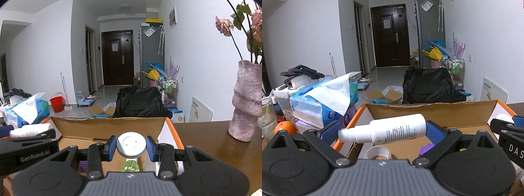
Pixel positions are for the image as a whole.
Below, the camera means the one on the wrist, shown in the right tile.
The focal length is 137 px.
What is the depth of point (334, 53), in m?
2.467
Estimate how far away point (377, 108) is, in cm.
30.3
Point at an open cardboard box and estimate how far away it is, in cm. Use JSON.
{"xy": [431, 112], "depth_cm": 28.5}
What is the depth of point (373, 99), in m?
1.741
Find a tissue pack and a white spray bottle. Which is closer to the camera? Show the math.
Tissue pack: at (323, 103), depth ≈ 23.2 cm
White spray bottle: at (383, 129), depth ≈ 13.4 cm
Compare the depths: 13.4 < 23.2
Answer: white spray bottle
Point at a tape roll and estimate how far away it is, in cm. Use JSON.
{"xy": [378, 152], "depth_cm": 22.7}
